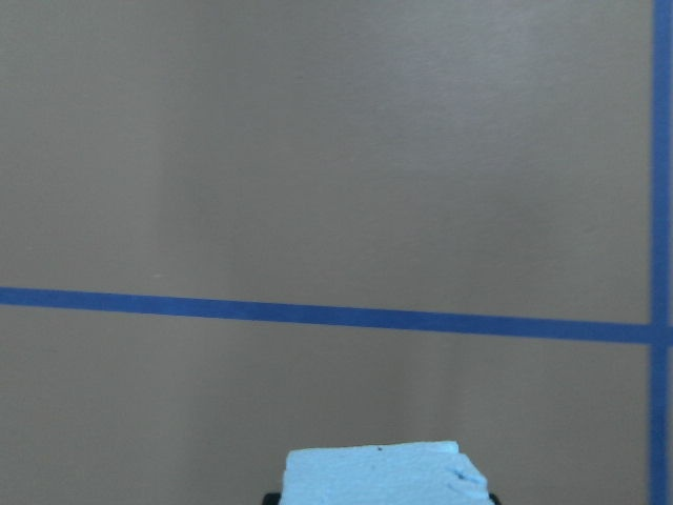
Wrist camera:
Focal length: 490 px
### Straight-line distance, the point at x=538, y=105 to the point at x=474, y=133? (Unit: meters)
Roughly 0.035 m.

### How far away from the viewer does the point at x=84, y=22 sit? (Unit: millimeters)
279 mm from the camera.

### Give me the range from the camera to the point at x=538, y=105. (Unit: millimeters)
Around 252 mm.

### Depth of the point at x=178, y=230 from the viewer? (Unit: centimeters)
It's roughly 27.0 cm from the lens.

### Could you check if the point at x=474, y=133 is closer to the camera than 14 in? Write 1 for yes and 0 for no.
1

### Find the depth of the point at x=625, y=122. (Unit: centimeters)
The depth is 24.7 cm.

